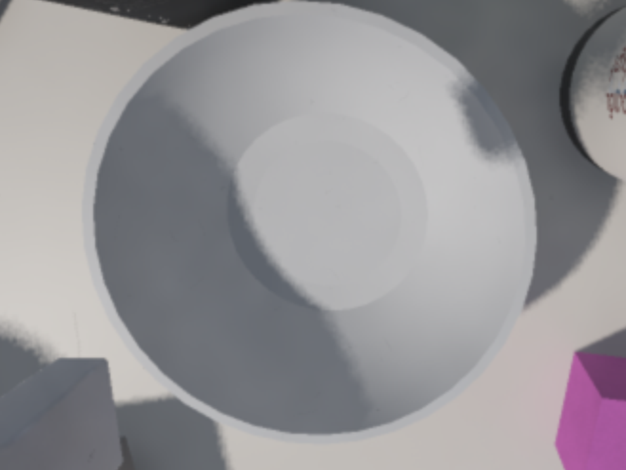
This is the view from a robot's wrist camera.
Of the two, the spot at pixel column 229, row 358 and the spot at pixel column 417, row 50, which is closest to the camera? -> The spot at pixel column 417, row 50.
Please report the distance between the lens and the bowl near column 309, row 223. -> 22.5 cm.
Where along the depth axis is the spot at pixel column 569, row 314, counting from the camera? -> 22.4 cm.
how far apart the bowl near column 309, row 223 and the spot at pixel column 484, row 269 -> 5.9 cm.
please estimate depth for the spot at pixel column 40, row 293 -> 24.8 cm.
